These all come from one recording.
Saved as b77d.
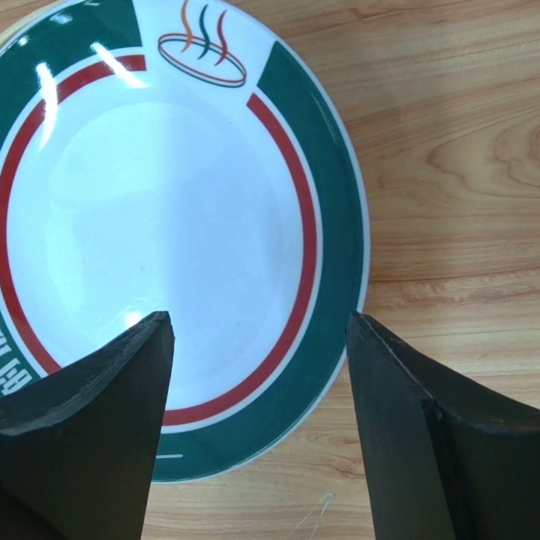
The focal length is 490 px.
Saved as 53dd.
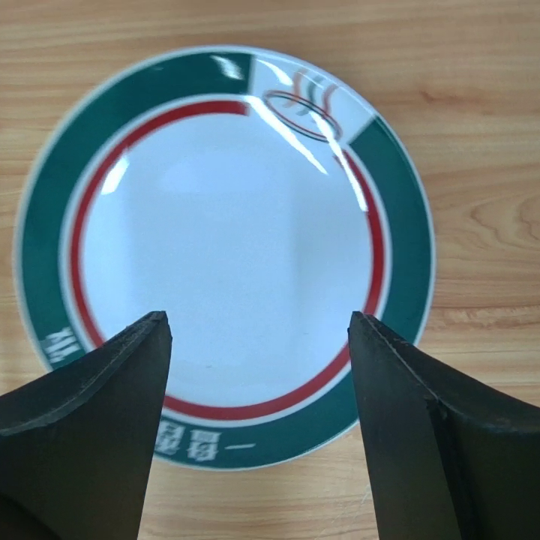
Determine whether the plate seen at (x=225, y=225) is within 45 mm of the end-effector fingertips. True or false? false
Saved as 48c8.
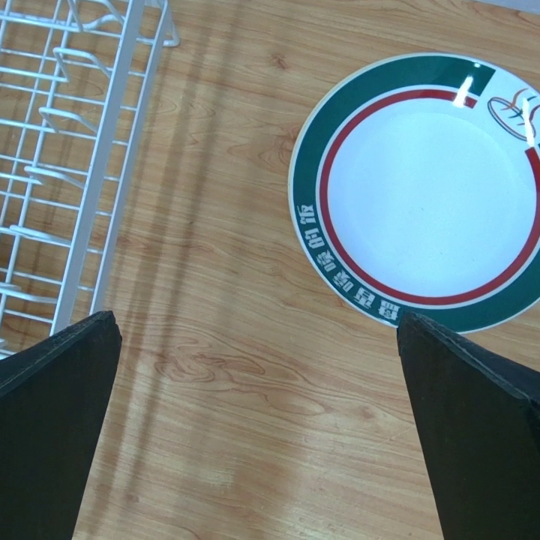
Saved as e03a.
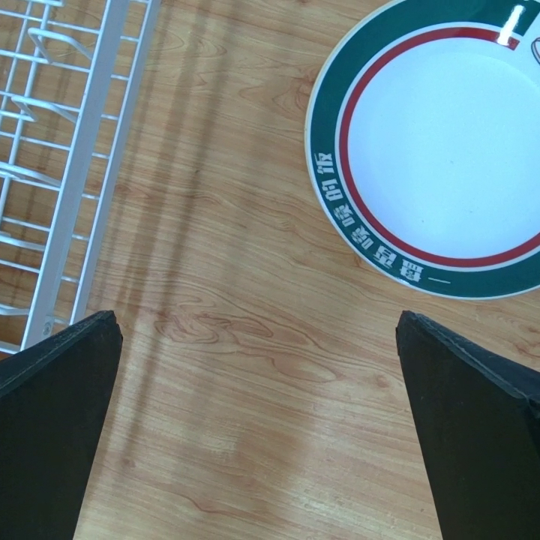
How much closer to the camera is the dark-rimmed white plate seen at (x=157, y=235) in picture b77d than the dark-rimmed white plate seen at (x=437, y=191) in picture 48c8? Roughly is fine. 140 mm
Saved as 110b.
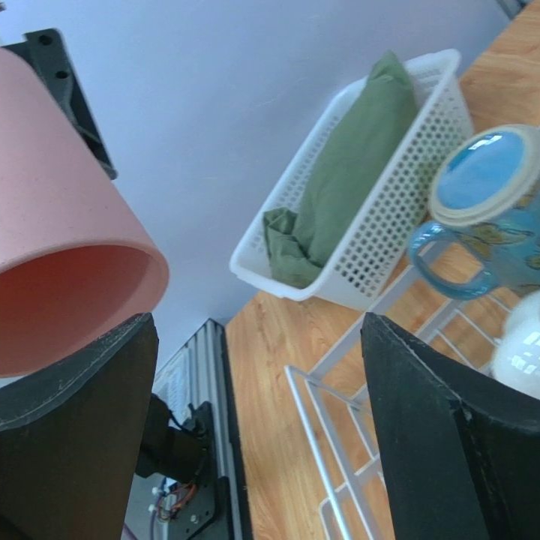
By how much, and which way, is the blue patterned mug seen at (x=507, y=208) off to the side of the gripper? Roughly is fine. 152 mm right
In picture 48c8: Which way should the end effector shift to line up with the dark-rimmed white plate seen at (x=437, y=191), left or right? right
